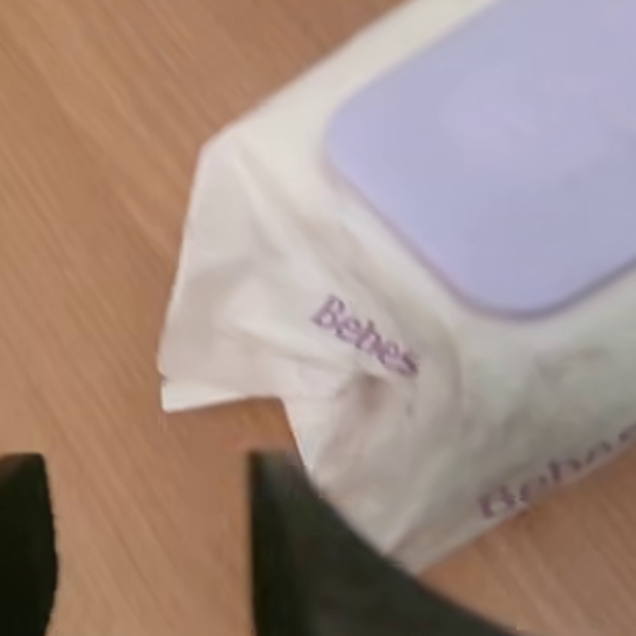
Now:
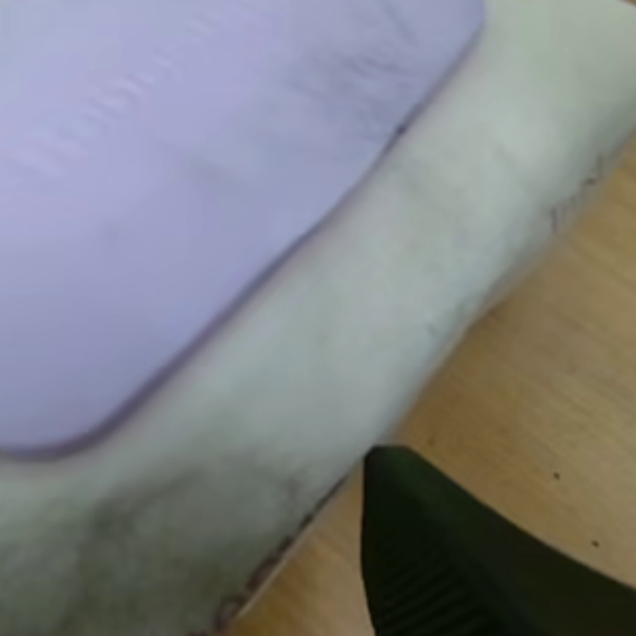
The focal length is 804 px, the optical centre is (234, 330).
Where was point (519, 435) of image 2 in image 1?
out of view
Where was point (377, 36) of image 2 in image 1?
out of view
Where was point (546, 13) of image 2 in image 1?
out of view
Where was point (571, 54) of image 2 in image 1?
out of view
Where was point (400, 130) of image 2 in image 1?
out of view
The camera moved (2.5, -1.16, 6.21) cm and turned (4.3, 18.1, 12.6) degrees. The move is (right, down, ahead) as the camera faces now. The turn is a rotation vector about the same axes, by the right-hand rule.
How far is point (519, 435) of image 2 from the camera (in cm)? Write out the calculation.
Match in image 1: out of view, so can't triangulate
Depth by eye ≈ 18.1 cm
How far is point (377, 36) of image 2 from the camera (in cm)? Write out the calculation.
Match in image 1: out of view, so can't triangulate
Depth by eye ≈ 12.8 cm
